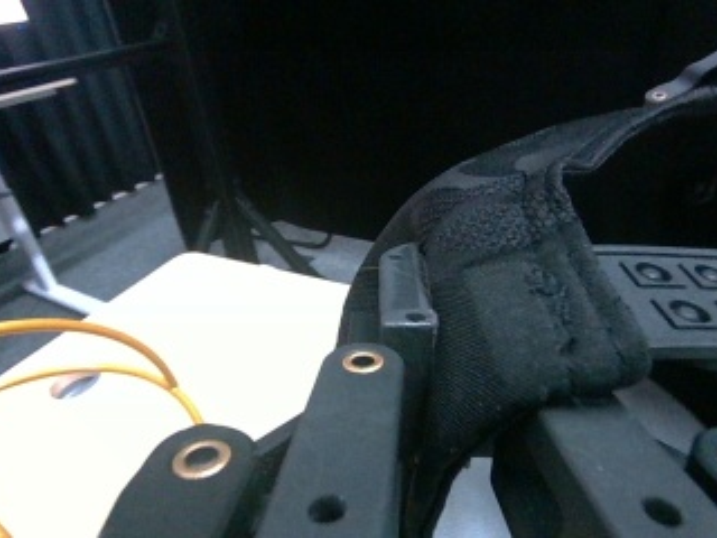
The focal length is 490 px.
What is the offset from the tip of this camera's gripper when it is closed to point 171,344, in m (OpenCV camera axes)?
(-0.220, 0.076, 0.430)

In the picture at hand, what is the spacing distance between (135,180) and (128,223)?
338 mm

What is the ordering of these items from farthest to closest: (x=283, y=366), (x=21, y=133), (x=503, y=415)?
(x=21, y=133) → (x=283, y=366) → (x=503, y=415)

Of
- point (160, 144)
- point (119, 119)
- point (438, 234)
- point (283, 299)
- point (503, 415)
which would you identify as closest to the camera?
point (503, 415)

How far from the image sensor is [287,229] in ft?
6.324

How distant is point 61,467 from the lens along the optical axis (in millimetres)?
416

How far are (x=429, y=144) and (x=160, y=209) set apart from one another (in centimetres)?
150.9

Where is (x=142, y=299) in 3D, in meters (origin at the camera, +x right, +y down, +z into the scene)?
(-0.272, 0.038, 0.622)

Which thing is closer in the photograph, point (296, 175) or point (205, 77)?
point (205, 77)

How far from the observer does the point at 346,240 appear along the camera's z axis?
74.28 inches

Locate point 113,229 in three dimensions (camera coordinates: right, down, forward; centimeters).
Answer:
(-107.9, -17.3, 217.8)

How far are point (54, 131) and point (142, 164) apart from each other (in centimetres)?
42.6

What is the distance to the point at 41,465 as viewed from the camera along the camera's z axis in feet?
1.383

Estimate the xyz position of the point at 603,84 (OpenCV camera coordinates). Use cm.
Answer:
(53.9, -40.6, 103.6)

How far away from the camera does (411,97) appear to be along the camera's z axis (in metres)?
1.280

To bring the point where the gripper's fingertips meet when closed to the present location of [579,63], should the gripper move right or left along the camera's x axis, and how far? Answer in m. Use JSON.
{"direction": "right", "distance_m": 0.470}

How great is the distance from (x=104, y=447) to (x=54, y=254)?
1911mm

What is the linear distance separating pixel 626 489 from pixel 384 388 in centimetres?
3.1

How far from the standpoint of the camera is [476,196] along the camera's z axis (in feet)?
0.303

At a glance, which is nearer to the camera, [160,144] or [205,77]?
[205,77]

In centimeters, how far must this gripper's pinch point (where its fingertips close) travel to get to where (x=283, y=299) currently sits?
49.7

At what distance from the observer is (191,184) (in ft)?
5.119

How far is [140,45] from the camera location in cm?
121.8

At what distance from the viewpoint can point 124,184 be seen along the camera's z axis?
7.915ft

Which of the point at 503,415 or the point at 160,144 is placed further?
the point at 160,144

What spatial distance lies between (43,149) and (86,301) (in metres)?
0.835

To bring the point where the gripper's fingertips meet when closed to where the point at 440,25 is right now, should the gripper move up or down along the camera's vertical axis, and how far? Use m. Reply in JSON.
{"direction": "up", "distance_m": 0.588}
